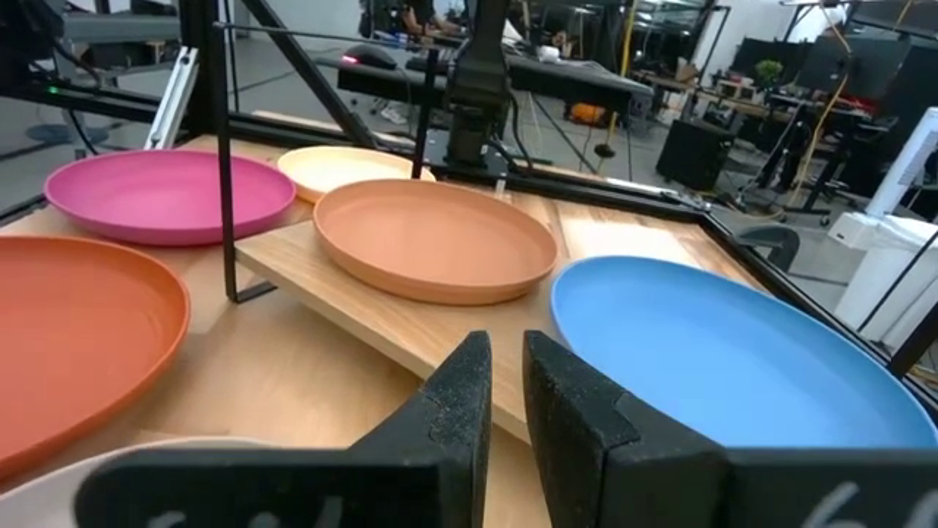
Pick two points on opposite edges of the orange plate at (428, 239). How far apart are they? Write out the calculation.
Physical size: about 18.1 cm
Edges: (315, 224), (554, 260)
Size in pixels = sqrt((554 - 315)^2 + (260 - 224)^2) = 242 px
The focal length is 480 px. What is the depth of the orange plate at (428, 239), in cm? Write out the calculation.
Depth = focal length * physical size / size in pixels = 480 * 18.1 / 242 = 35.9 cm
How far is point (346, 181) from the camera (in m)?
0.564
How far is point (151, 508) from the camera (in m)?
0.034
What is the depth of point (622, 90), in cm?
106.8
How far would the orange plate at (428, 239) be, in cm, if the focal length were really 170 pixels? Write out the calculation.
Depth = focal length * physical size / size in pixels = 170 * 18.1 / 242 = 12.7 cm
